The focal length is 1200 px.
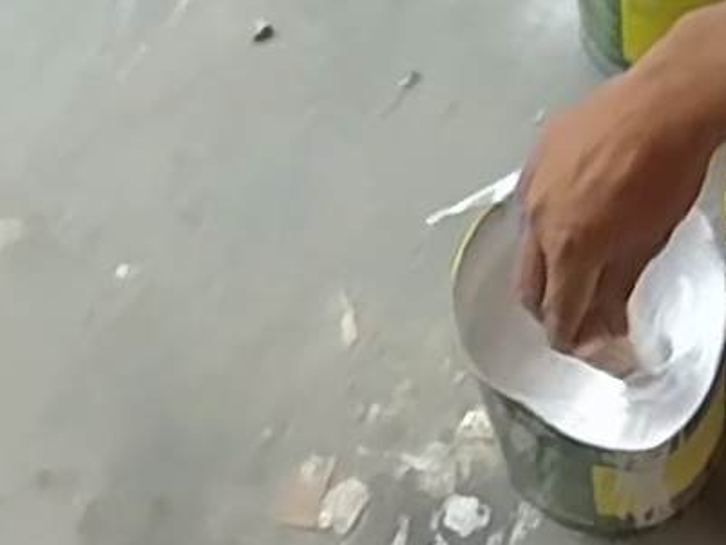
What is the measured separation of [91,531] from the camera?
2.968 feet

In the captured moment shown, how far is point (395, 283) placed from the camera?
934mm

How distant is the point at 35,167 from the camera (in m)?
1.058

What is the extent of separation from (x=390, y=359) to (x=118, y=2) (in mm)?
424

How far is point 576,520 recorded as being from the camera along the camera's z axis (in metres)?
0.806

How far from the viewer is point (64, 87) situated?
1084mm

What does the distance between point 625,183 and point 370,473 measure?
1.252ft

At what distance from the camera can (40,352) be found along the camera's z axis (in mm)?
984

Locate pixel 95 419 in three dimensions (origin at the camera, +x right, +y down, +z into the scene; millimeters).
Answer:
(-190, 110, 945)

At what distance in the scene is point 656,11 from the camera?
0.855 meters

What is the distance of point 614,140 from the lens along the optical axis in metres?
0.551

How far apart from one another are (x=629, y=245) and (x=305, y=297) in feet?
1.340

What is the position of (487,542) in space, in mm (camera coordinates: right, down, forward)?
(87, 187, 825)

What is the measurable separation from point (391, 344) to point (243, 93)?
0.267 metres

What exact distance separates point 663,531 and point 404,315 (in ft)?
0.827

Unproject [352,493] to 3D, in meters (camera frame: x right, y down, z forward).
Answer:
(-0.004, 0.156, 0.858)

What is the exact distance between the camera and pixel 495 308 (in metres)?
0.696
